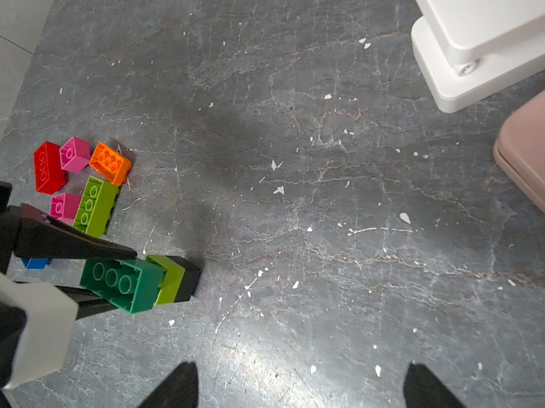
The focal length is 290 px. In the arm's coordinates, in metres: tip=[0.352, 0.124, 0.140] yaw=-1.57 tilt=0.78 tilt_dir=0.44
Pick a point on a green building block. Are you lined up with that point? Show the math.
Green building block: at (169, 281)
Spot straight below the gripper: (377, 325)
Gap right in the picture ≈ -0.174 m
Gap up in the picture ≈ 0.029 m
Picture right, in the arm's axes = (cos(yaw), sin(yaw)) = (cos(-1.57), sin(-1.57)) = (0.001, -1.000)
Picture up, in the arm's axes = (-sin(yaw), cos(yaw)) = (1.000, 0.001)
Move = gap right × picture right + gap up × picture up = -0.174 × (0.001, -1.000) + 0.029 × (1.000, 0.001) = (0.029, 0.174) m
New position = tip + move = (0.352, 0.124) + (0.029, 0.174) = (0.381, 0.298) m
Distance to move = √(0.029² + 0.174²) = 0.176 m
Lined up (within 0.02 m)? 0.176 ≥ 0.02, so no
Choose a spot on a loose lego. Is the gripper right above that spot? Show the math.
Loose lego: at (94, 206)
Spot straight below the gripper: (377, 325)
Gap right in the picture ≈ -0.317 m
Gap up in the picture ≈ 0.108 m
Picture right, in the arm's axes = (cos(yaw), sin(yaw)) = (cos(-1.57), sin(-1.57)) = (0.001, -1.000)
Picture up, in the arm's axes = (-sin(yaw), cos(yaw)) = (1.000, 0.001)
Move = gap right × picture right + gap up × picture up = -0.317 × (0.001, -1.000) + 0.108 × (1.000, 0.001) = (0.108, 0.317) m
New position = tip + move = (0.352, 0.124) + (0.108, 0.317) = (0.460, 0.441) m
Distance to move = √(0.108² + 0.317²) = 0.335 m
Lined up (within 0.02 m)? 0.335 ≥ 0.02, so no
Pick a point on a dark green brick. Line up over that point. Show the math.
Dark green brick: at (116, 281)
Spot straight below the gripper: (377, 325)
Gap right in the picture ≈ -0.183 m
Gap up in the picture ≈ 0.028 m
Picture right, in the arm's axes = (cos(yaw), sin(yaw)) = (cos(-1.57), sin(-1.57)) = (0.001, -1.000)
Picture up, in the arm's axes = (-sin(yaw), cos(yaw)) = (1.000, 0.001)
Move = gap right × picture right + gap up × picture up = -0.183 × (0.001, -1.000) + 0.028 × (1.000, 0.001) = (0.028, 0.183) m
New position = tip + move = (0.352, 0.124) + (0.028, 0.183) = (0.380, 0.307) m
Distance to move = √(0.028² + 0.183²) = 0.185 m
Lined up to begin with (within 0.02 m)? 0.185 ≥ 0.02, so no
